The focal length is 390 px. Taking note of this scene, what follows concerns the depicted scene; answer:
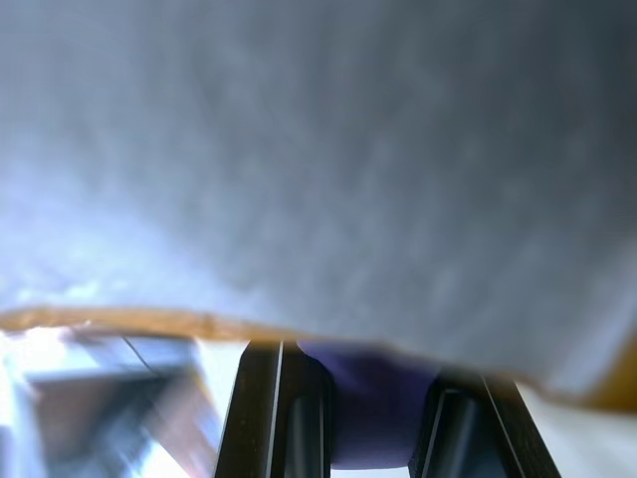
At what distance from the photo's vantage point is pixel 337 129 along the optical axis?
0.258ft

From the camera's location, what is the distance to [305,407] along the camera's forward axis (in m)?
0.062

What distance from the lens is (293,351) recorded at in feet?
0.229

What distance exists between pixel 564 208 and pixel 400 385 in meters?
0.048

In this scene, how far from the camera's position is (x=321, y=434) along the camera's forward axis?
0.063 metres

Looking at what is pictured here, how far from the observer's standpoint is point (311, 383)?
65 millimetres

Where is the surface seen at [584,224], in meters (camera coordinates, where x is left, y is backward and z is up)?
(-0.054, -0.078, 0.003)

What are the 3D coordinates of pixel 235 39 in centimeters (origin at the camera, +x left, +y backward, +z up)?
(1.6, -7.5, 3.9)

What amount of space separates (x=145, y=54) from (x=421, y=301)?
76 mm

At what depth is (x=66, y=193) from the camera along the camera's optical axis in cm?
8.7

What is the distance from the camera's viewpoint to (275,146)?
0.082 m

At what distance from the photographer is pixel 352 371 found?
0.074 m

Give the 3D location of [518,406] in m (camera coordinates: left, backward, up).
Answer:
(-0.032, -0.062, -0.027)

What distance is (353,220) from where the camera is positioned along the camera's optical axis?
0.273 ft

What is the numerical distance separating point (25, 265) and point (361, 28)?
92 mm

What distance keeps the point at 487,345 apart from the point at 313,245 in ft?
0.146

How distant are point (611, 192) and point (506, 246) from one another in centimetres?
2.2

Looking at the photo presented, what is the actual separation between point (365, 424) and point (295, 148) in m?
0.055
